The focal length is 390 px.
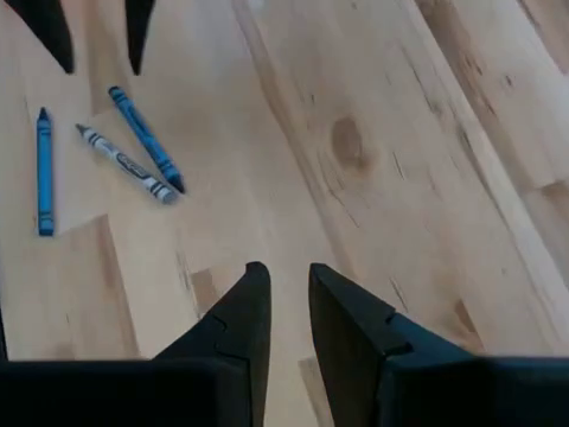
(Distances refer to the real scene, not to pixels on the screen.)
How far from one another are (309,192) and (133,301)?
0.408 ft

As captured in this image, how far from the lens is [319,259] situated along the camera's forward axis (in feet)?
0.687

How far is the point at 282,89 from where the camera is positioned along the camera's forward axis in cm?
23.0

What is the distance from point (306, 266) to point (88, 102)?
0.188m

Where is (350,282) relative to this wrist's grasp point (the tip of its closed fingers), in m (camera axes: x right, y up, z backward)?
(0.013, 0.002, 0.018)

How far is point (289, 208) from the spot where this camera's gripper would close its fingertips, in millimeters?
110

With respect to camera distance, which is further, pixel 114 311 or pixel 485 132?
pixel 114 311

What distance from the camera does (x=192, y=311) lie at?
0.218 meters

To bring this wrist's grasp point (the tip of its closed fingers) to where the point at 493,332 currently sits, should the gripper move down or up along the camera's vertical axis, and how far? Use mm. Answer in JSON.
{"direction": "down", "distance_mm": 38}

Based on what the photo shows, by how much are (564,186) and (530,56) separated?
0.230 feet

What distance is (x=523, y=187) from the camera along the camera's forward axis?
19.6 centimetres

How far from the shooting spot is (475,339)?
189mm

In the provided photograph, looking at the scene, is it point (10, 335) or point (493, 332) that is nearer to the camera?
point (493, 332)

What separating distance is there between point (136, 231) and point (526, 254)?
0.212 meters

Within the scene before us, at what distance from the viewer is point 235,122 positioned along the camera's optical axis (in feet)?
0.764

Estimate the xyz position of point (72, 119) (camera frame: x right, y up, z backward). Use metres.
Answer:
(-0.149, 0.066, -0.258)

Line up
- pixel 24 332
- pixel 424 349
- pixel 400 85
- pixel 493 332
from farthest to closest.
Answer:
pixel 24 332
pixel 400 85
pixel 493 332
pixel 424 349

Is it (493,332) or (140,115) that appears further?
(140,115)

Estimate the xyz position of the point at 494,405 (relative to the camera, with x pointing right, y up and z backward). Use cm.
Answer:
(2.0, -1.8, -3.7)

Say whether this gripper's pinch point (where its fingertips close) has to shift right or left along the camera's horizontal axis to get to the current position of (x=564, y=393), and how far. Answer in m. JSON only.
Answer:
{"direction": "right", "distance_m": 0.023}

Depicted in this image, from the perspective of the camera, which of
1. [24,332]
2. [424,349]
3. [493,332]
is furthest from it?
[24,332]

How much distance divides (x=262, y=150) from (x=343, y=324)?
6.45 inches

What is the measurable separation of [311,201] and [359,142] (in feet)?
0.137

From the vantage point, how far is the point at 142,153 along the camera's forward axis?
0.242 metres

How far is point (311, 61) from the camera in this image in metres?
0.230

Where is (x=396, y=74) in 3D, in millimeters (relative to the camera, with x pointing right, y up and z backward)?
(62, 78, -218)

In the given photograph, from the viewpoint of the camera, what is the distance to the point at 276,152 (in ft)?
0.736
